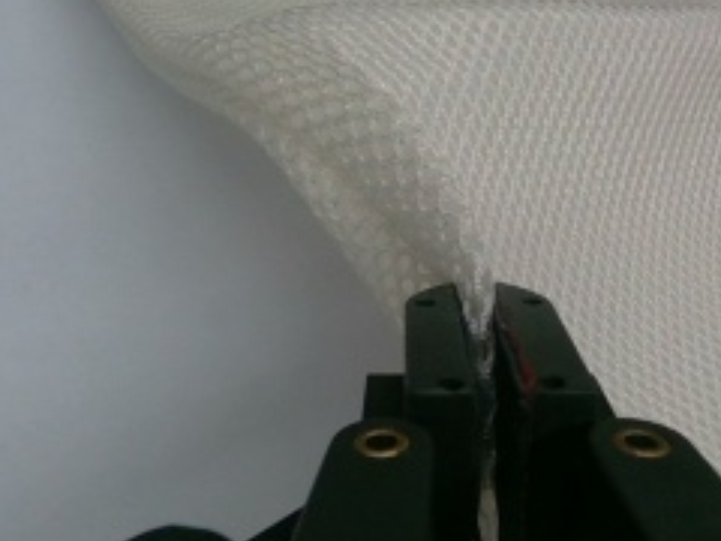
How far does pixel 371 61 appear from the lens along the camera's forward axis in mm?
165

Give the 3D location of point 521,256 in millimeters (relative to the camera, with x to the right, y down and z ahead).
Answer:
(42, -3, 169)

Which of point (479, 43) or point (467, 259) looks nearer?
point (467, 259)

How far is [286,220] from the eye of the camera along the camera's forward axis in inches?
7.86

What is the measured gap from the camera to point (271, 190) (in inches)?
8.09

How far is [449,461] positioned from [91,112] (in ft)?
0.60

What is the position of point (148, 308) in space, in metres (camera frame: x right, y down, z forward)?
(-0.056, 0.010, 0.178)

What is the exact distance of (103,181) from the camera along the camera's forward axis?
7.89 inches

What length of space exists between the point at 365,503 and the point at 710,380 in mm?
141

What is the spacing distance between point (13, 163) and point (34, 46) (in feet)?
0.17

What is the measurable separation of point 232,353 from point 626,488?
12.5 centimetres

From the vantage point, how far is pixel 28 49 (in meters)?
0.23

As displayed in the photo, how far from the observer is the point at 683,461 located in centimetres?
6.8

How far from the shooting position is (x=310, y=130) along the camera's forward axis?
0.14 metres

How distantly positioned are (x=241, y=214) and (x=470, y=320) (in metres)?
0.10

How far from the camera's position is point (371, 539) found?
58mm

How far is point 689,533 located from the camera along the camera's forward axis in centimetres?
5.7

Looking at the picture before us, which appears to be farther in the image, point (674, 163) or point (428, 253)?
point (674, 163)

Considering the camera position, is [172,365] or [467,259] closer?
[467,259]

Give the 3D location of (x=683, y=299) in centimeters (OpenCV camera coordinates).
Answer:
(9.2, 0.8, 17.8)

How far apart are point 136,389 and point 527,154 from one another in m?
0.12

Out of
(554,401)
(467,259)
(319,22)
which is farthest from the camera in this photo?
(319,22)

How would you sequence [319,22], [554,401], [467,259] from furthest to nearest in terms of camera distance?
1. [319,22]
2. [467,259]
3. [554,401]
